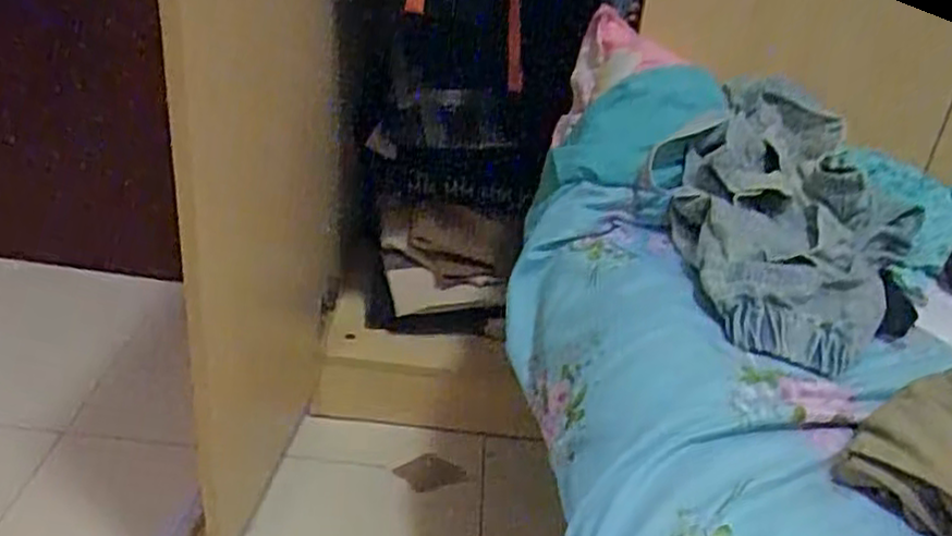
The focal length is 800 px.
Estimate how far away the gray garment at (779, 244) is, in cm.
74.6
